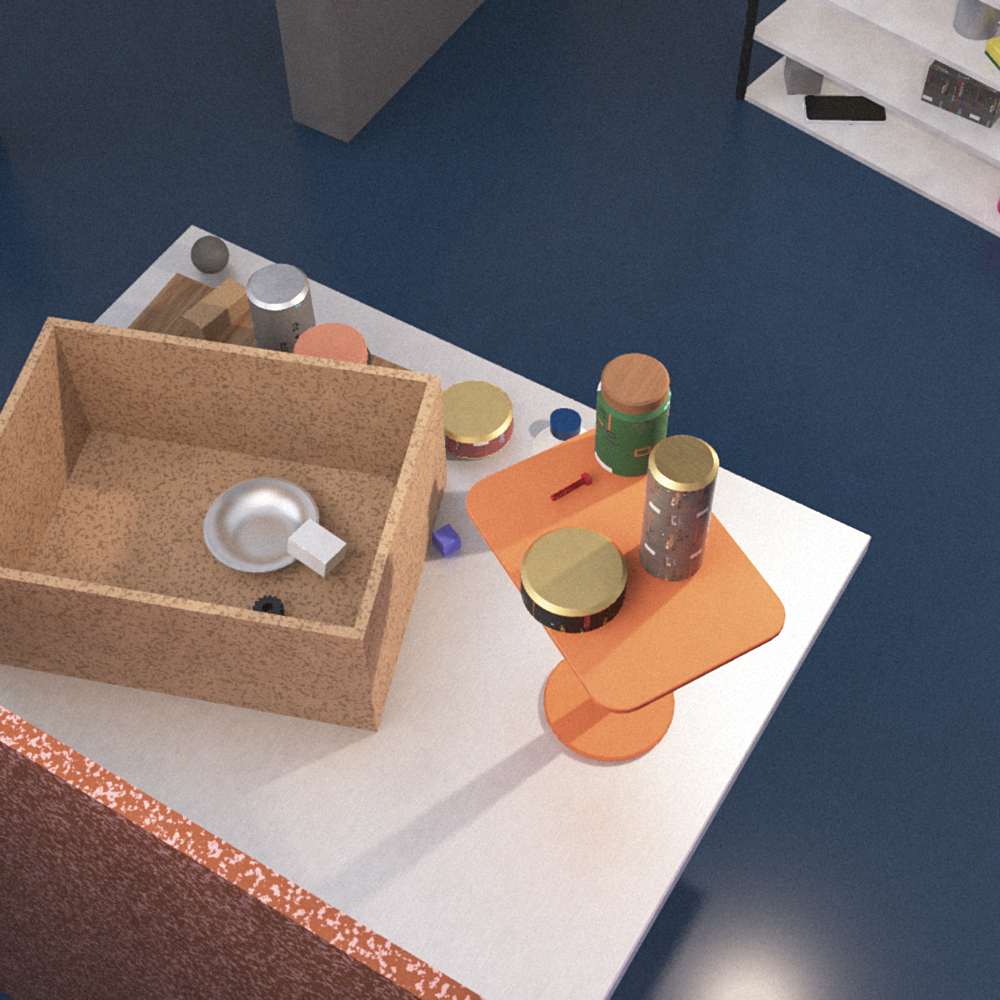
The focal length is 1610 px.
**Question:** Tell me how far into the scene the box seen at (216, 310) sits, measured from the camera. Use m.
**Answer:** Roughly 1.80 m.

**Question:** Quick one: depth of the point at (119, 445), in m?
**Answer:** Roughly 1.72 m.

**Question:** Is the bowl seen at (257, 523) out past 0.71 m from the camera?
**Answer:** Yes.

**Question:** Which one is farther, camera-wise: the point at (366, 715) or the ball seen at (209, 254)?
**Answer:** The ball seen at (209, 254).

